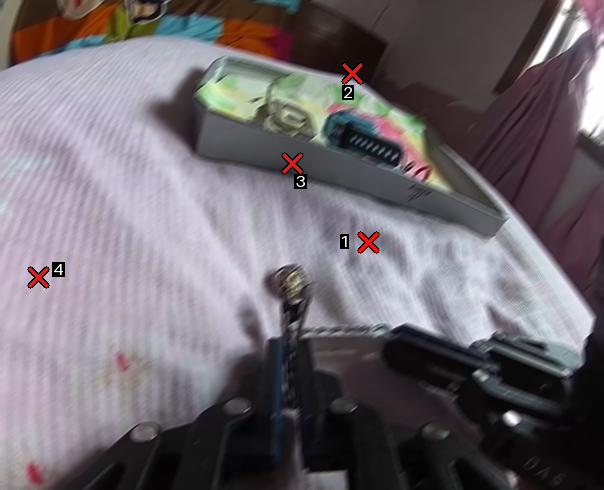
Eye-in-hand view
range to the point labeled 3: 20.3 cm.
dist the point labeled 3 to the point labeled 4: 16.9 cm.
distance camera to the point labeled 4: 6.7 cm.
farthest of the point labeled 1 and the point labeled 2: The point labeled 2.
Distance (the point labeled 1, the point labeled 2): 174.9 cm.
